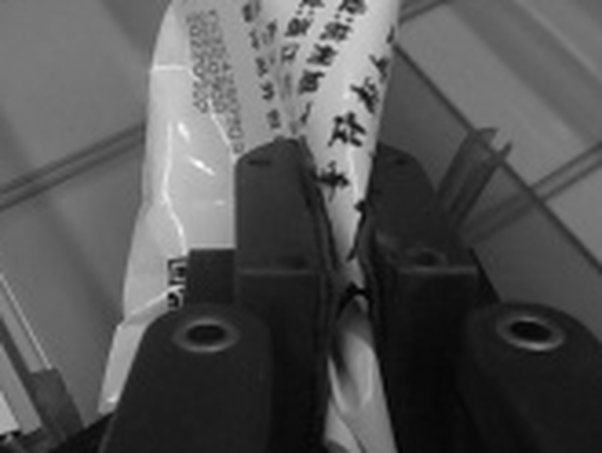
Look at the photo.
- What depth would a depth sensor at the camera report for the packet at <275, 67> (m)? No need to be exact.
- Depth: 0.10 m.
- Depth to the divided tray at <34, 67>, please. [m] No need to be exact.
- Its depth is about 0.15 m.
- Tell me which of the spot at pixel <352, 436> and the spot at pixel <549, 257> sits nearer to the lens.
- The spot at pixel <352, 436> is the nearer one.
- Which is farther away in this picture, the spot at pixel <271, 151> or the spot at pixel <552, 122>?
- Farther: the spot at pixel <552, 122>
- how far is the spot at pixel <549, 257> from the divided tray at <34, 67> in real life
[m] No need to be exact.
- ~0.10 m
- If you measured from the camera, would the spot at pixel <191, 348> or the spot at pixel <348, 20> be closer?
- Looks like the spot at pixel <191, 348>.
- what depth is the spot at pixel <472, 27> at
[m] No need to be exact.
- Depth: 0.17 m.
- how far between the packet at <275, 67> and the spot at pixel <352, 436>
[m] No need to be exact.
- I get 0.04 m.
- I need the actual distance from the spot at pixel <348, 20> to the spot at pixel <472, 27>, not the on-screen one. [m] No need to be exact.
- I get 0.08 m.
